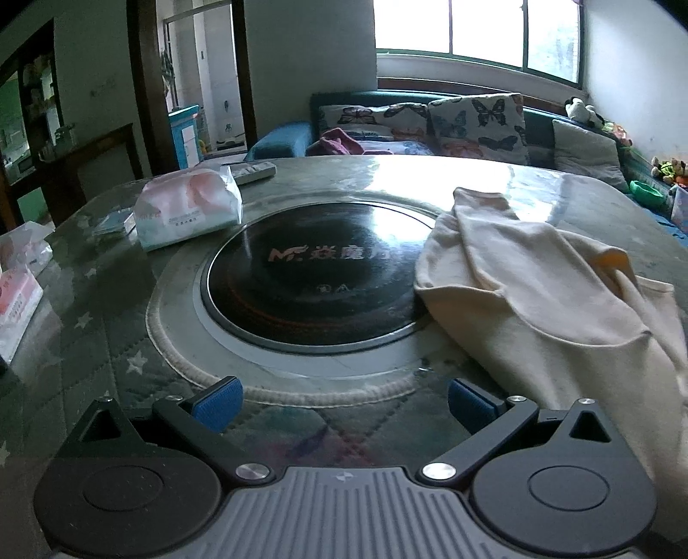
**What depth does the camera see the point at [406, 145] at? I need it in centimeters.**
about 152.6 centimeters

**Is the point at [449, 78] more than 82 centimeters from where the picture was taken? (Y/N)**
Y

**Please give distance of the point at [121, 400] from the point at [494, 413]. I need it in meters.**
about 0.217 meters

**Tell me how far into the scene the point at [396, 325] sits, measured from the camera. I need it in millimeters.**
about 223 millimeters

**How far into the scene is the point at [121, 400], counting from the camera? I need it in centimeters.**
about 17.0 centimeters

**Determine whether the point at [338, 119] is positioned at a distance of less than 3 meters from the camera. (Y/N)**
Y

